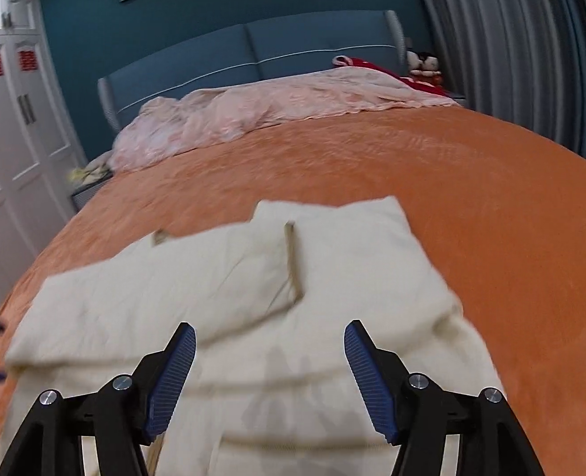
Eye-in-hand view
Prompt: How far is point (367, 42) located from point (311, 76)?
Options: 1.0 feet | 2.0 feet
Response: 2.0 feet

Prompt: Which one is farther, camera-wise: point (367, 42) or point (118, 148)?
Options: point (118, 148) | point (367, 42)
Response: point (367, 42)

Prompt: Ranking point (194, 58) and point (404, 159) by distance from the camera, which comes out farther?
Options: point (194, 58) | point (404, 159)
Response: point (194, 58)

Prompt: Find the depth of point (311, 76).
Options: 8.5 feet | 1.8 feet | 0.9 feet | 4.0 feet
Response: 4.0 feet

Prompt: For this image, is point (158, 54) less than 2 feet away from the camera?
Options: No | Yes
Response: No

Prompt: How far away from the viewer does point (73, 127) sit?
Options: 4.8 feet | 10.2 feet | 1.1 feet | 2.3 feet
Response: 4.8 feet

Prompt: How far apart are point (194, 58) and point (73, 127) in real space, point to point?
Options: 1.9 feet | 3.5 feet
Response: 3.5 feet

